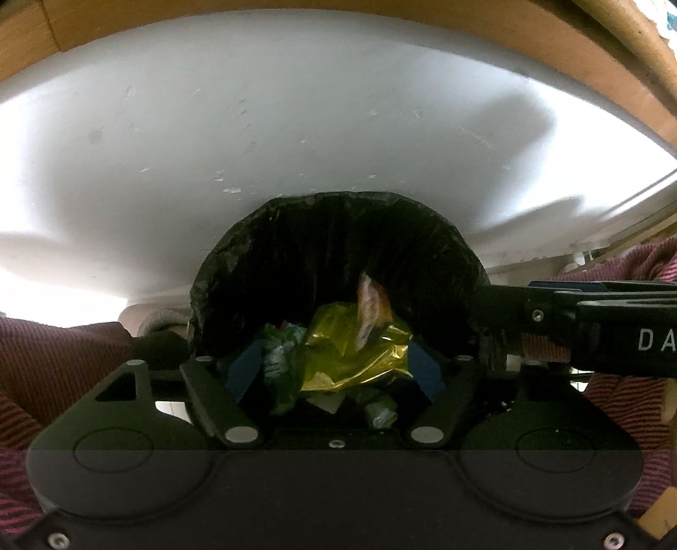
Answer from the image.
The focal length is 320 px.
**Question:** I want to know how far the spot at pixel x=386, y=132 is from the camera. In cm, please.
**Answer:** Maybe 19.4 cm.

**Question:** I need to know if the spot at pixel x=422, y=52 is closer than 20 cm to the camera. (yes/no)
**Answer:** Yes

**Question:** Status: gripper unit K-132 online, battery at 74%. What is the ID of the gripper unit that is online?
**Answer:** K-132

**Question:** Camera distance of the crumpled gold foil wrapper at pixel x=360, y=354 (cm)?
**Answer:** Its depth is about 32.7 cm.

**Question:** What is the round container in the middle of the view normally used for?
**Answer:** holding rubbish

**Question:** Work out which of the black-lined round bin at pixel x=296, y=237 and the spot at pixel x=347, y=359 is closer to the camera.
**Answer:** The black-lined round bin at pixel x=296, y=237.

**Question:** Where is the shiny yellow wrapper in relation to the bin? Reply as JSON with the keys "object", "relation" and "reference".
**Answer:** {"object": "shiny yellow wrapper", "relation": "in", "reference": "bin"}

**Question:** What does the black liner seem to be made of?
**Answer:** thin plastic

